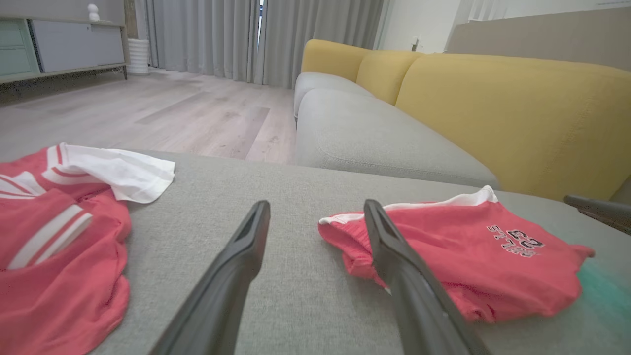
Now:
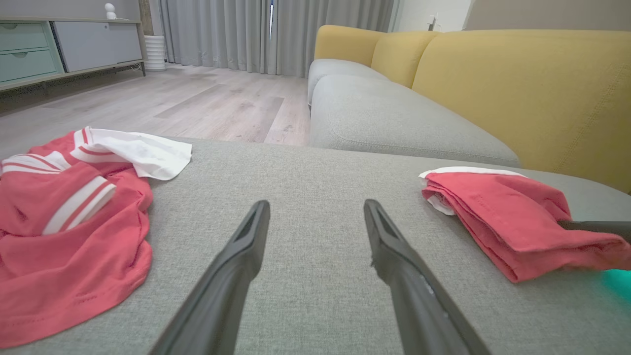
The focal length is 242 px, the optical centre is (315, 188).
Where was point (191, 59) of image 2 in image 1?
[175, 65]
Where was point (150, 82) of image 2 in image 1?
[131, 86]
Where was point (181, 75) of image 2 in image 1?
[164, 80]
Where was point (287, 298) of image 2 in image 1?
[276, 339]
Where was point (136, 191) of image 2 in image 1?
[114, 219]
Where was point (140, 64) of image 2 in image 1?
[122, 67]
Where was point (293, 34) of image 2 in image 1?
[281, 46]
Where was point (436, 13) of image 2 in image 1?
[419, 34]
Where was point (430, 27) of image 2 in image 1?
[413, 48]
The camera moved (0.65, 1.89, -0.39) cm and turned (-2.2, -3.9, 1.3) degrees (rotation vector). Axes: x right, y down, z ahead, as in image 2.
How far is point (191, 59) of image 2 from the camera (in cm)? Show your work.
In image 1: (175, 65)
Lens distortion: small
With the camera's turn undone = (175, 65) rotated by (2.2, 3.9, -1.3) degrees = (191, 61)
Shift in y = 61 - 59 = 2 px, too small to triangulate
Depth by eye ≈ 327.4 cm
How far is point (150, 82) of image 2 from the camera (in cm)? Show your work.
In image 1: (131, 86)
Lens distortion: small
With the camera's turn undone = (131, 86) rotated by (2.2, 3.9, -1.3) degrees = (151, 84)
Shift in y = 84 - 82 = 2 px, too small to triangulate
Depth by eye ≈ 222.7 cm
